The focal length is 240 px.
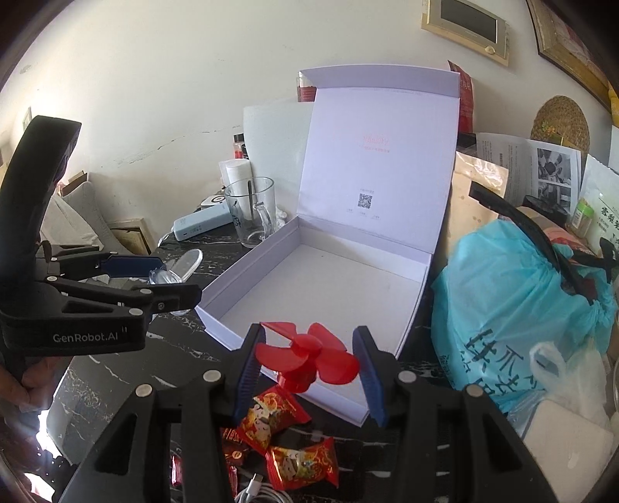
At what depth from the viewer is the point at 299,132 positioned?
0.351 m

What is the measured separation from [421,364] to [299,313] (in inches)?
6.48

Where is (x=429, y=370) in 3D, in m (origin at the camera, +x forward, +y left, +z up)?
(0.226, -0.137, -0.116)

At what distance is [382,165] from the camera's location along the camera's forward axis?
29.4 centimetres

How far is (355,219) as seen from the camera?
0.336 meters

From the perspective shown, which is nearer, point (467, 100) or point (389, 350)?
point (389, 350)

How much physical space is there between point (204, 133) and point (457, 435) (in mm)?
775

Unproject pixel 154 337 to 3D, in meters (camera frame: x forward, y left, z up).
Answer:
(0.282, 0.222, -0.101)

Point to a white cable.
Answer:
[263, 491]

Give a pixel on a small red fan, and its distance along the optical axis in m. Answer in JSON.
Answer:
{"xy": [307, 354], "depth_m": 0.100}

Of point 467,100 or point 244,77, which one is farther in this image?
point 244,77

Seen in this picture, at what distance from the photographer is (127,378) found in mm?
227

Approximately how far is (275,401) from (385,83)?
410 millimetres

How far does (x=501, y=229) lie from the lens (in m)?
0.156

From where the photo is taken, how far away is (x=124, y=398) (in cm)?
20.3

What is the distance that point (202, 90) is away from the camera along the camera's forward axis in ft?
1.601

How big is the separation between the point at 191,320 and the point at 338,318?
204mm

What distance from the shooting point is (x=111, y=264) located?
14.0cm

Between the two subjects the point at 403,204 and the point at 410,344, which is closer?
the point at 410,344
